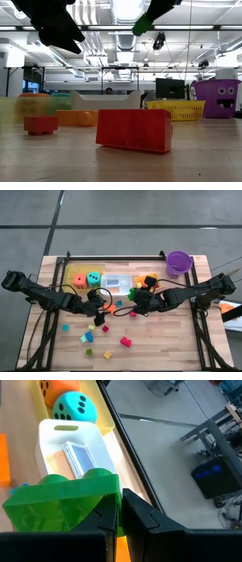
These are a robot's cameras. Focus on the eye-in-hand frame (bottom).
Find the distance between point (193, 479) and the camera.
2616 mm
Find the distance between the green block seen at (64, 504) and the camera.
87 mm
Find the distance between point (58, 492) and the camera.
90 mm
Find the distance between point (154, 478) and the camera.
2034 mm
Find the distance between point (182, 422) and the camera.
3425 mm
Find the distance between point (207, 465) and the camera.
2548 mm
